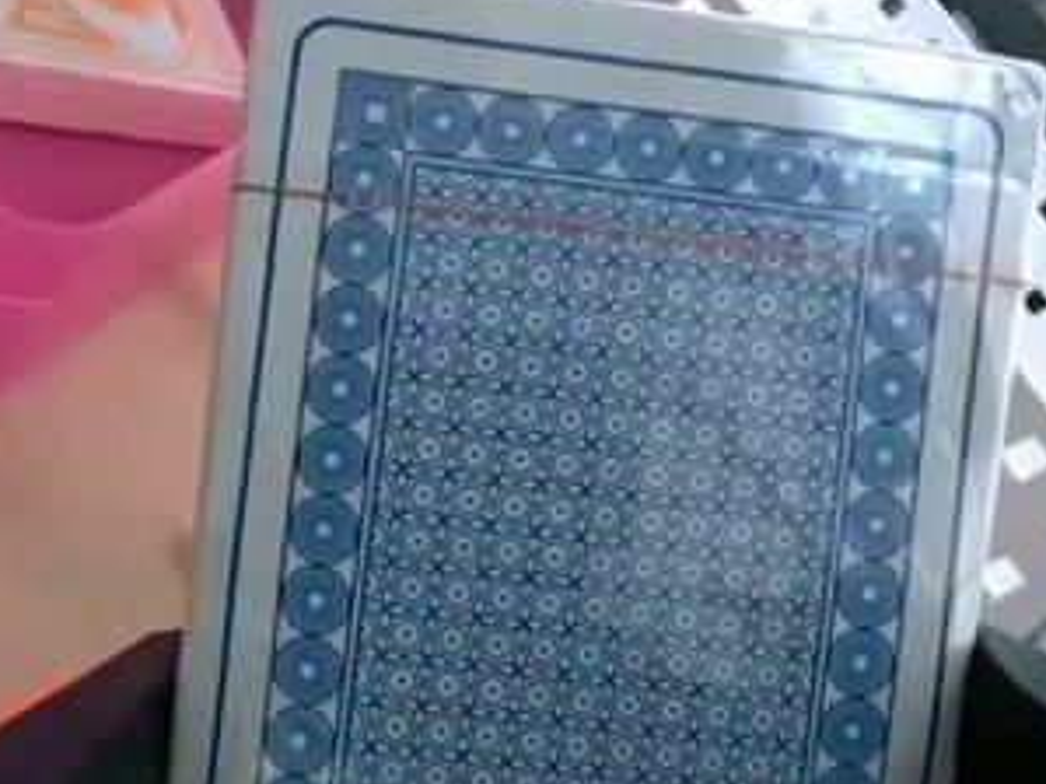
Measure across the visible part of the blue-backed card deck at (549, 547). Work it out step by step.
Actual size ~ 6.2 cm
Endpoints: (202, 506), (976, 598)
Apparent size = sqrt((976 - 202)**2 + (598 - 506)**2) = 779 px
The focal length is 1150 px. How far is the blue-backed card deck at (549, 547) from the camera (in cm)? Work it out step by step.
Distance from the camera = focal length * actual size / apparent size = 1150 * 6.2 / 779 = 9.2 cm
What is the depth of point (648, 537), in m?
0.09
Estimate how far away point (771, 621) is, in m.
0.09
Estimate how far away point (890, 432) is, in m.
0.09
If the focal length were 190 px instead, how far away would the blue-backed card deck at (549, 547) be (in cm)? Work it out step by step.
Distance from the camera = focal length * actual size / apparent size = 190 * 6.2 / 779 = 1.5 cm
